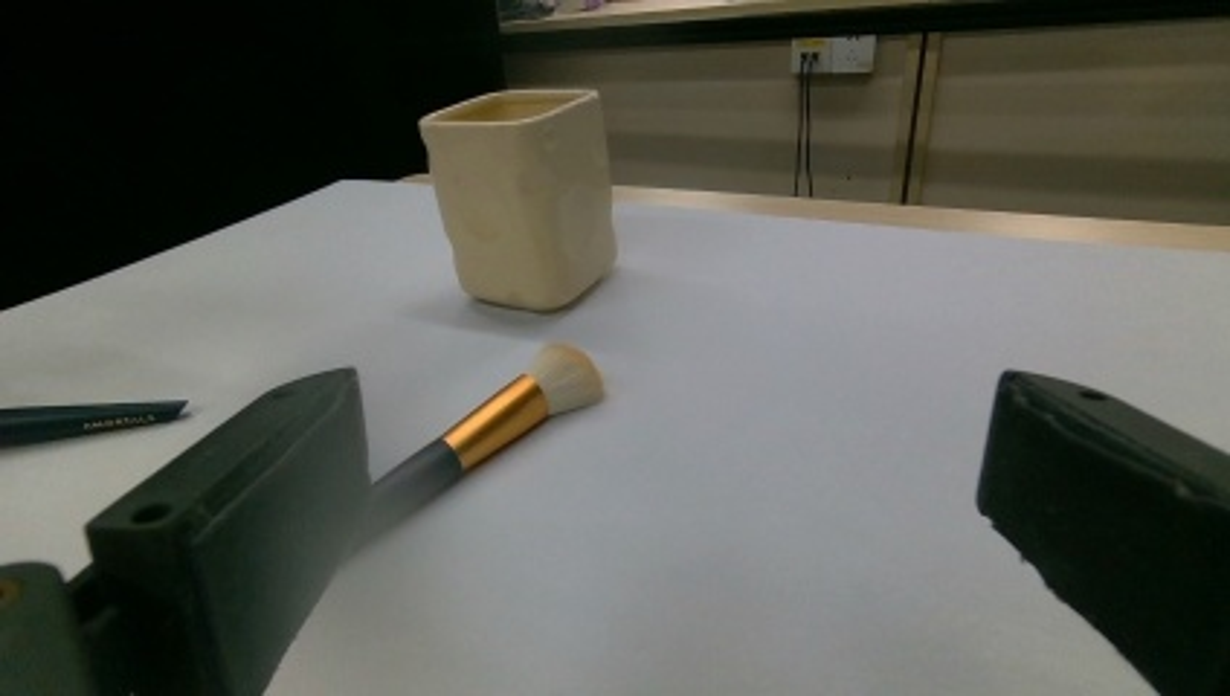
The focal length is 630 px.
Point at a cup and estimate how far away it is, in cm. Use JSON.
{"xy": [517, 166], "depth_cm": 31.2}
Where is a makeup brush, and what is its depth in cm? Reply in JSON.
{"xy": [558, 387], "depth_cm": 27.4}
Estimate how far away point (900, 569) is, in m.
0.196
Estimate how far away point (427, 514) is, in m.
0.239
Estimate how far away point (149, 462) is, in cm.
28.8
